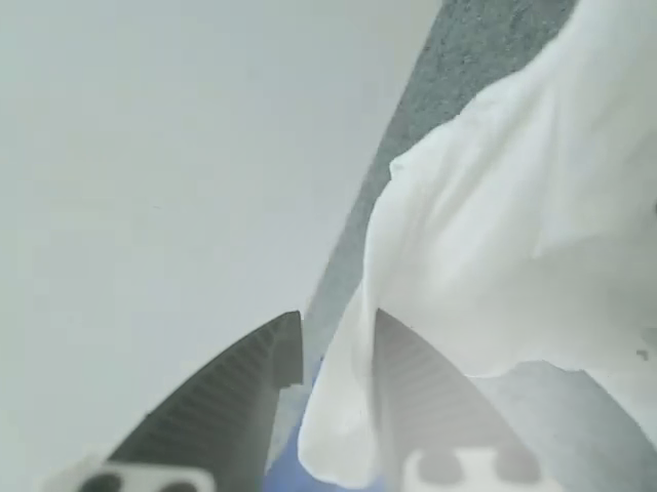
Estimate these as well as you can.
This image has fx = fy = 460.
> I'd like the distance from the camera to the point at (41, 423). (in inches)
14.6 in
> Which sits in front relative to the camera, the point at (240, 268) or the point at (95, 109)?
the point at (95, 109)
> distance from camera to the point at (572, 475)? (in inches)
8.0 in
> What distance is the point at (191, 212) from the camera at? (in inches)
14.4 in
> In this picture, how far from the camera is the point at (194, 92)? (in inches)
13.5 in
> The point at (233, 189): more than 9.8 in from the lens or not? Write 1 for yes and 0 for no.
1
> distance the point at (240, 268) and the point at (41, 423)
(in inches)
7.9 in
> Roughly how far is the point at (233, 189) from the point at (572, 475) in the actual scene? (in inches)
11.4 in
